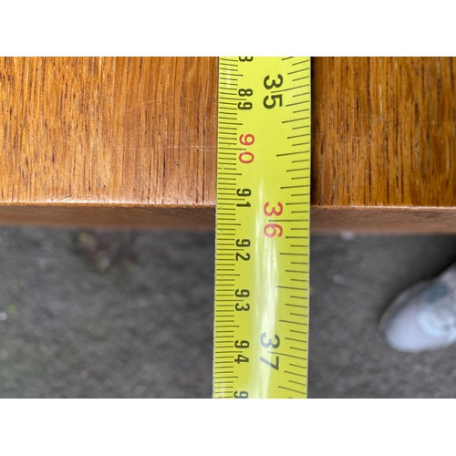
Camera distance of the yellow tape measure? The yellow tape measure appears at a camera distance of 0.11 meters.
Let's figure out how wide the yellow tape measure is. Width-wise, the yellow tape measure comes in at 0.02 meters.
